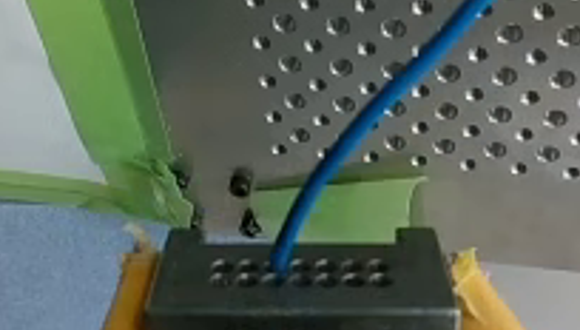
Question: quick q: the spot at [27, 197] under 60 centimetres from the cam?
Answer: yep

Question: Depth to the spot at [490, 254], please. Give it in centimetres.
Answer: 41.4

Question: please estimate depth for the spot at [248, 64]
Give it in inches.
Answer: 13.6

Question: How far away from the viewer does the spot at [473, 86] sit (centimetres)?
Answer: 33.4

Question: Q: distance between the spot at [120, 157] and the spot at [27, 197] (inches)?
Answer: 3.1

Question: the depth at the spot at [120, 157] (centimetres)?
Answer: 41.3

